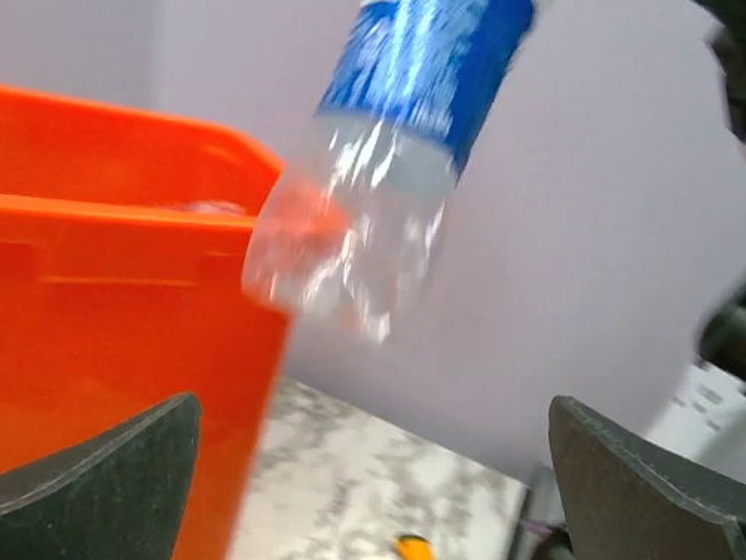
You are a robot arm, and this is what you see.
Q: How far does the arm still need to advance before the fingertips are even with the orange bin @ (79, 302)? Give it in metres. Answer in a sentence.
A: Moving straight along its axis, the tool tip reaches the level of the orange bin @ (79, 302) after 0.140 metres.
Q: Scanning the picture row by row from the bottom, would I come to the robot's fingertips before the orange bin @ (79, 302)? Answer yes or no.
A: Yes.
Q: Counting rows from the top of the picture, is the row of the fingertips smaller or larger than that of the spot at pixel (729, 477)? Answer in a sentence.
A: The row number is smaller for the fingertips.
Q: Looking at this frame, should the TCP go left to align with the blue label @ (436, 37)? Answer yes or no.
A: no
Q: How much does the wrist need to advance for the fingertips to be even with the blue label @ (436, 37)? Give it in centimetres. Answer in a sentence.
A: To be level with the blue label @ (436, 37), the gripper must still advance 12.3 centimetres.
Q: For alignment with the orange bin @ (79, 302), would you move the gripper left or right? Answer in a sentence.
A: In this image, the orange bin @ (79, 302) sits on the gripper's left.
